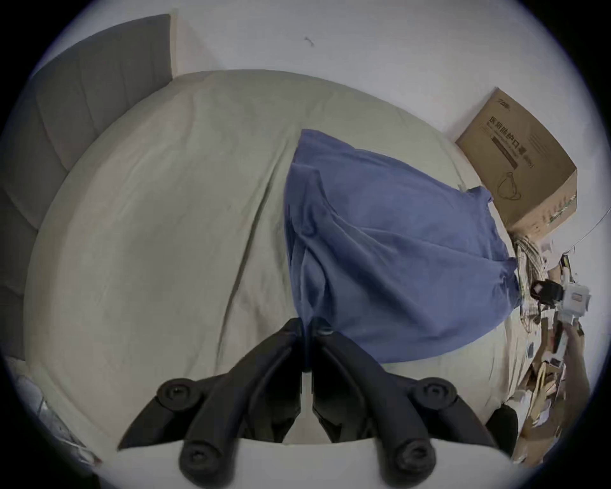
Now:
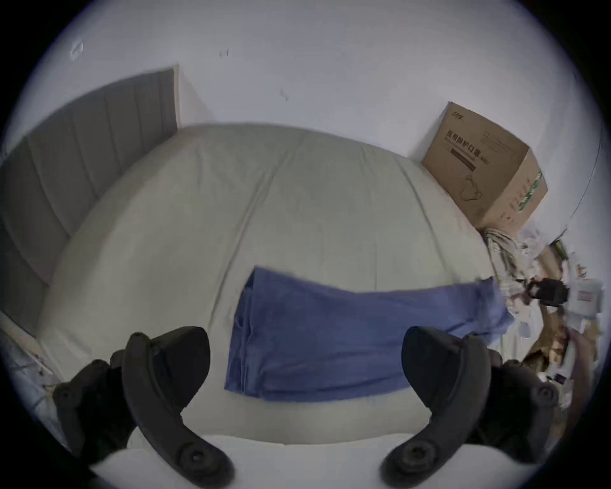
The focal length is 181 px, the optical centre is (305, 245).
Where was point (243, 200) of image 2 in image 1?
[252, 164]
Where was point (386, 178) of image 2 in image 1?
[431, 155]
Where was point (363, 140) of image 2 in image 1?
[398, 105]
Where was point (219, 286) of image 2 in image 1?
[212, 331]
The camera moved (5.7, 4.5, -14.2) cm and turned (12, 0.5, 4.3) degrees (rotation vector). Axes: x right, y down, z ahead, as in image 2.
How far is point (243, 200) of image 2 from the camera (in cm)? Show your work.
Same point in image 1: (252, 164)
Lens distortion: too large to triangulate
Estimated depth ≈ 38.9 cm
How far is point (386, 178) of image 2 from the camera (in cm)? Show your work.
Same point in image 1: (431, 155)
Lens distortion: too large to triangulate
Estimated depth ≈ 62.5 cm
